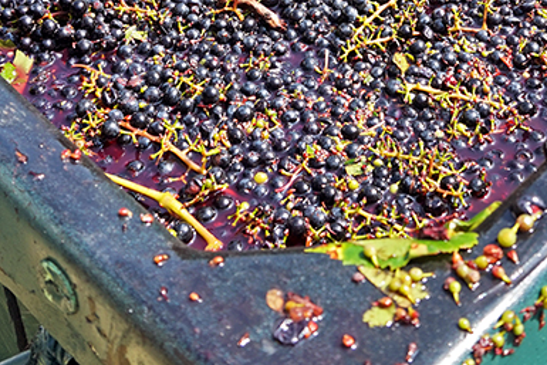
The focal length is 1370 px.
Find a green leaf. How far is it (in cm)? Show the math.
Pixel: (394, 249)
Edge pixels: (306, 252), (476, 243)
Span in the image = √((476 − 306)² + (252 − 243)²) = 170 px
True span ≈ 8.5 cm
Distance = focal length × true span ÷ span in the image = 1370 × 8.5 ÷ 170 = 68.5 cm
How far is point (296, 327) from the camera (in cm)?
64.3
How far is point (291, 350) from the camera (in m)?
0.635
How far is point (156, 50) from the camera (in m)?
1.010
